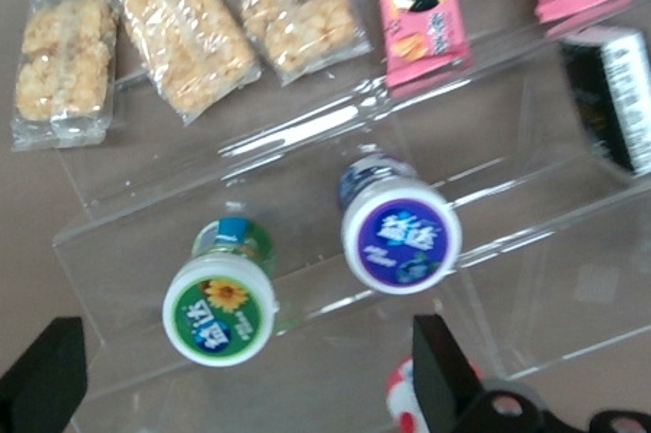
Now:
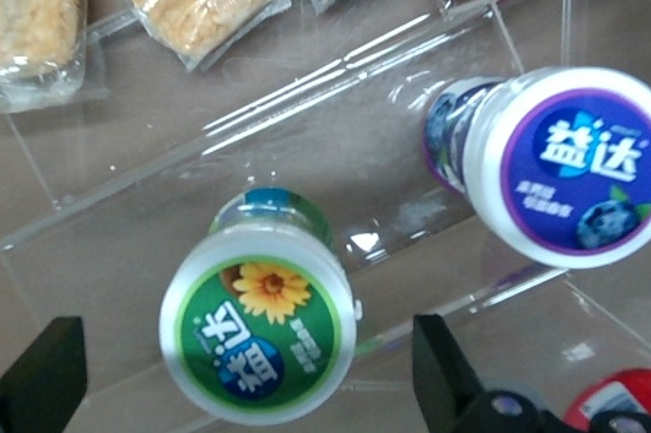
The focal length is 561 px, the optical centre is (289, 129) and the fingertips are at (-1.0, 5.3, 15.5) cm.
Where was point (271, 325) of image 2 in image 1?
[225, 313]
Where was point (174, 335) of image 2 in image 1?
[170, 315]
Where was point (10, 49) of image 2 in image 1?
[61, 103]
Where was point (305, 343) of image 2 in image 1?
[243, 324]
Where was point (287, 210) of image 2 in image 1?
[243, 240]
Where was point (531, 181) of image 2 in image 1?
[373, 246]
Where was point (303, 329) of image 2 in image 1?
[243, 316]
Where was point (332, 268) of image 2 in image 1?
[262, 284]
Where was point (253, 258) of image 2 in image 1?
[216, 277]
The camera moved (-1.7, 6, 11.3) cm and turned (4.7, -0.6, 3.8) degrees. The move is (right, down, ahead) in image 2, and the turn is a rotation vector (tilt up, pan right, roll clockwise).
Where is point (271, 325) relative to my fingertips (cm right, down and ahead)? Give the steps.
Match in image 1: (225, 313)
Lens distortion: small
With the camera's turn undone = (225, 313) rotated by (-4.7, 0.6, -3.8) degrees = (243, 369)
Shift in y = 369 − 325 = 44 px
Pixels from centre = 369 − 129 = 240 px
Depth = (focal length × move down − pixels from centre × move ahead) ÷ shift = (561 × 6 − 240 × 11.3) ÷ 44 = (3366 − 2712) ÷ 44 = 654 ÷ 44 = 14.9 cm
Right of the camera = (x − centre x) × depth ÷ focal length = (271 − 289) × 14.9 ÷ 561 = -0.5 cm
Down from the camera = (y − centre y) × depth ÷ focal length = (325 − 129) × 14.9 ÷ 561 = 5.2 cm
From the fingertips = (right, down, depth) − fingertips = (-0.5, 5.2, 14.9) − (-1.0, 5.3, 15.5) = (0.5, -0.1, -0.6) cm
Between the fingers? yes
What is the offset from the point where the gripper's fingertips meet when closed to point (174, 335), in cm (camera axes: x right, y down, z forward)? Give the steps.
Match in image 1: (170, 315)
Lens distortion: small
With the camera's turn undone = (170, 315) rotated by (-4.7, 0.6, -3.8) degrees = (187, 375)
Shift in y = 375 − 335 = 40 px
Pixels from centre = 375 − 129 = 246 px
Depth = (focal length × move down − pixels from centre × move ahead) ÷ shift = (561 × 6 − 246 × 11.3) ÷ 40 = (3366 − 2779.8) ÷ 40 = 586.2 ÷ 40 = 14.7 cm
Right of the camera = (x − centre x) × depth ÷ focal length = (174 − 289) × 14.7 ÷ 561 = -3.0 cm
Down from the camera = (y − centre y) × depth ÷ focal length = (335 − 129) × 14.7 ÷ 561 = 5.4 cm
From the fingertips = (right, down, depth) − fingertips = (-3.0, 5.4, 14.7) − (-1.0, 5.3, 15.5) = (-2.0, 0.1, -0.8) cm
Between the fingers? maybe
